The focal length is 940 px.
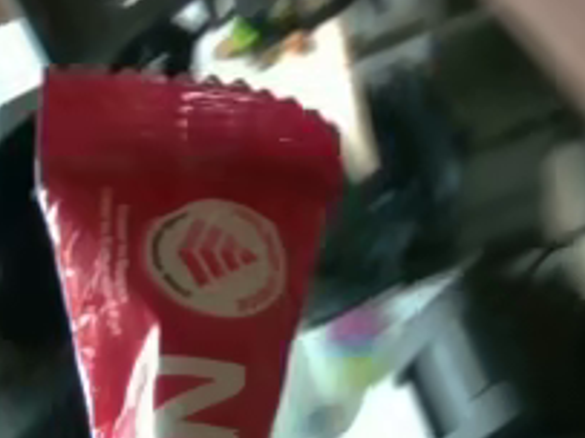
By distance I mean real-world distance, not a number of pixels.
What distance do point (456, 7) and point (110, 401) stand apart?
2661 millimetres

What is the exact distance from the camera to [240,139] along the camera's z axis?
0.096 metres

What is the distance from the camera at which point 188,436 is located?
86 millimetres

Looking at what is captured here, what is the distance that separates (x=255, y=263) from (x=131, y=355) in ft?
0.050

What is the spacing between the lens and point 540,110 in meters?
2.825

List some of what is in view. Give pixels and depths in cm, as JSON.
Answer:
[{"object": "sachet", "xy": [182, 306], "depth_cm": 9.0}]

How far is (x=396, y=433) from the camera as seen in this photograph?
1.349ft

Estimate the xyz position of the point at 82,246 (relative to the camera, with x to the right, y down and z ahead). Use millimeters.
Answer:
(-21, 3, 91)

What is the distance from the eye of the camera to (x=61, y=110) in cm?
9.3

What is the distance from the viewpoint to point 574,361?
0.383m

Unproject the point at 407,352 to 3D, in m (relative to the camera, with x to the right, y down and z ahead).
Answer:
(0.049, 0.059, 0.413)

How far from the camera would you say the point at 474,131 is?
281.8 centimetres

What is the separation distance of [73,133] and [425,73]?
2.698m

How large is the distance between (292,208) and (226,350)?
1.6 centimetres

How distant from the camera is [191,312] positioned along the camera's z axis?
0.090m
